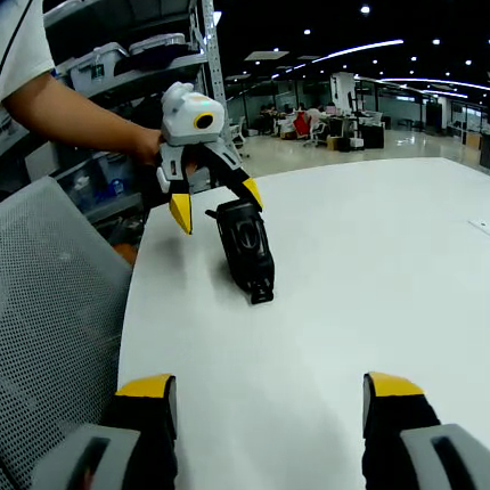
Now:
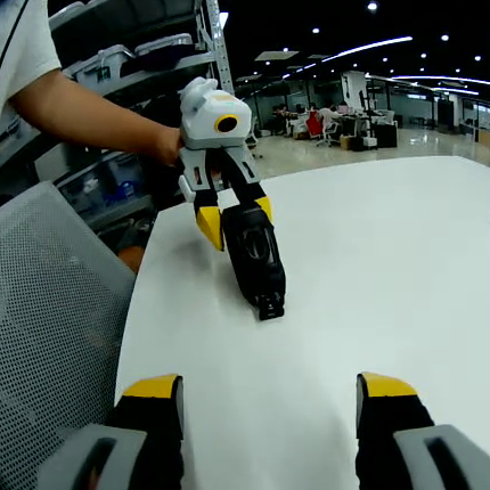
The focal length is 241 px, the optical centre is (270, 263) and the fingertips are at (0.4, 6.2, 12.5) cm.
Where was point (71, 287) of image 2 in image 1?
[70, 281]
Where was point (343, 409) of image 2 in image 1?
[334, 401]
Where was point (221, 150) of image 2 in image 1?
[201, 146]
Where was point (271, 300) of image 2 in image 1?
[262, 285]
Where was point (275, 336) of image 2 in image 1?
[266, 318]
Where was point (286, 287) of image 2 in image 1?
[275, 274]
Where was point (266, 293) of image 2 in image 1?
[257, 280]
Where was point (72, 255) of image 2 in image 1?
[73, 248]
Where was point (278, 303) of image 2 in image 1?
[268, 288]
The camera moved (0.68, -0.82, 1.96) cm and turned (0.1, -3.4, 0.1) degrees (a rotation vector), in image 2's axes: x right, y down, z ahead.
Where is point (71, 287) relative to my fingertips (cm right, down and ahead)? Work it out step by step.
Match in image 1: (70, 281)
Lens distortion: too large to triangulate
Depth ≈ 19.9 cm
Right of the camera ≈ -22.2 cm
Down from the camera ≈ 2.7 cm
Offset = (right, down, depth) − fingertips = (-22.2, 2.7, 19.9) − (0.4, 6.2, 12.5) = (-22.6, -3.5, 7.4) cm
Between the fingers? no
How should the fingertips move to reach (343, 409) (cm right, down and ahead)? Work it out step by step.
Match in image 1: (334, 401)
Lens distortion: too large to triangulate
Depth ≈ 14.0 cm
Right of the camera ≈ 5.1 cm
Down from the camera ≈ 10.2 cm
Offset = (right, down, depth) − fingertips = (5.1, 10.2, 14.0) − (0.4, 6.2, 12.5) = (4.7, 4.0, 1.5) cm
Between the fingers? no
